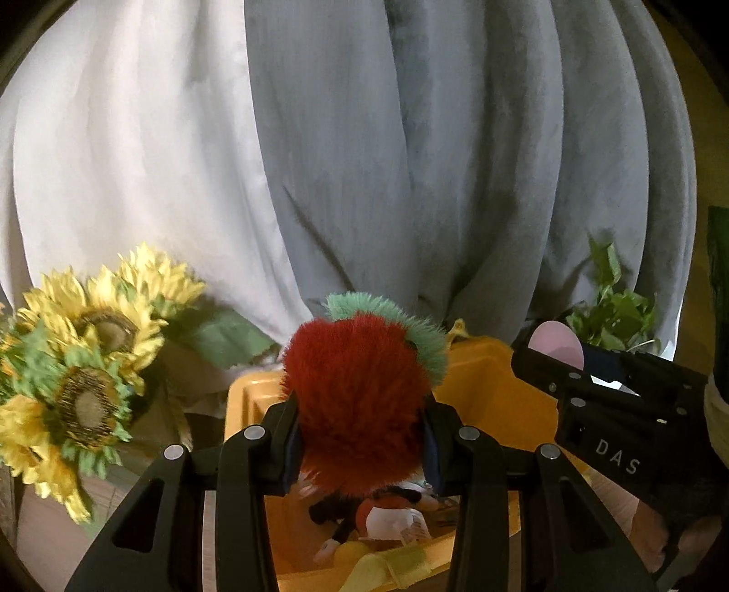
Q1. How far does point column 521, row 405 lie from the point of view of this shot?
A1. 240 millimeters

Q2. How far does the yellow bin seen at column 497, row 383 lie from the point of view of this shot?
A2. 276 millimeters

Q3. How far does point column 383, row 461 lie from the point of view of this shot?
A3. 86 millimeters

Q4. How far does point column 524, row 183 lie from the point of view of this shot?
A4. 225 millimeters

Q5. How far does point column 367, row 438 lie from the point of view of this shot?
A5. 86 millimeters

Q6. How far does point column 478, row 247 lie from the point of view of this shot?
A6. 308 millimeters

